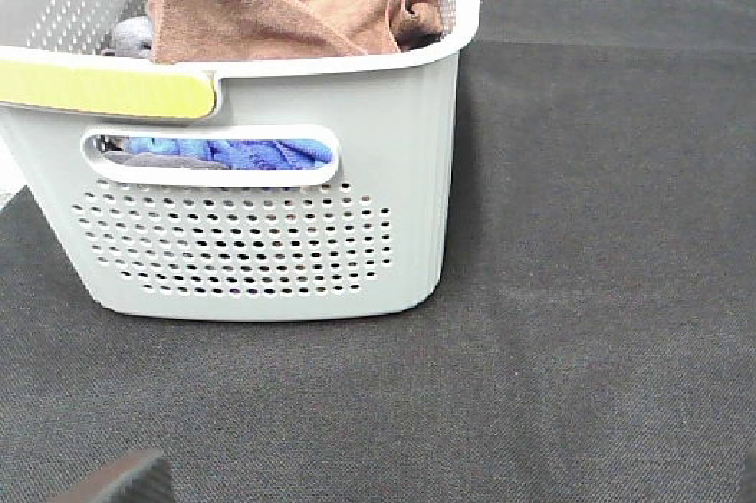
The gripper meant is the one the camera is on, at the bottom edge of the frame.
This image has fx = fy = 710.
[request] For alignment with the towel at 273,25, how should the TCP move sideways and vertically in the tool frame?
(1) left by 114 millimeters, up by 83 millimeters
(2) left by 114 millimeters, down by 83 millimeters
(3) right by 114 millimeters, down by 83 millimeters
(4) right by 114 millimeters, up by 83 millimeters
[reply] 1
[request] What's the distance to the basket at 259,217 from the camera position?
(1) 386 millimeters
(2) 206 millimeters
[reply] 1
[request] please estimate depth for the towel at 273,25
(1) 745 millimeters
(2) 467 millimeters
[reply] 2
